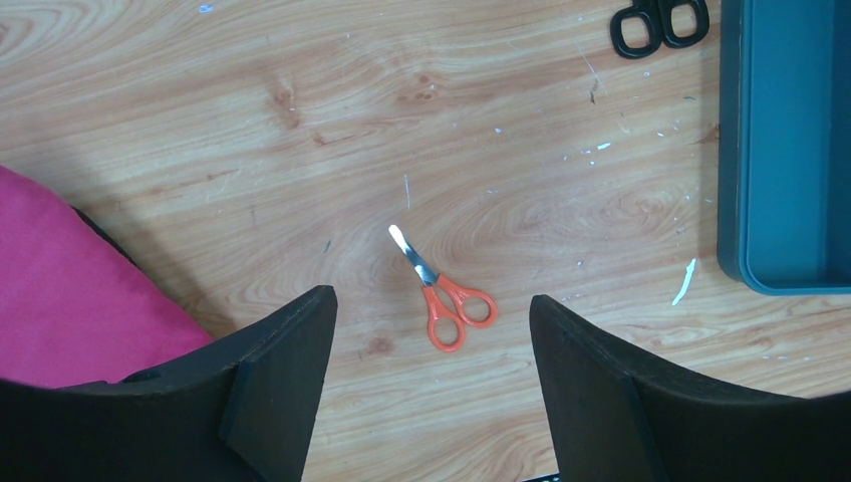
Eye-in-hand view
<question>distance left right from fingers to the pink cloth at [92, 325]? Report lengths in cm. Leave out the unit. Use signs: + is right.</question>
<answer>-19.1</answer>
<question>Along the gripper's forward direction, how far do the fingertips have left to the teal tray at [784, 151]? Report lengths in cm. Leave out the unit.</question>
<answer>15.2</answer>
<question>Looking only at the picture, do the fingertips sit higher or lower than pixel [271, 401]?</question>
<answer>higher</answer>
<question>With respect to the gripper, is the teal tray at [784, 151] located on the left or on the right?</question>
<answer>right</answer>
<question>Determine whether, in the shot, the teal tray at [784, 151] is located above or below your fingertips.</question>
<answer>above</answer>
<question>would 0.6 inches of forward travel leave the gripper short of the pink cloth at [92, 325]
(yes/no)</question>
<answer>yes</answer>
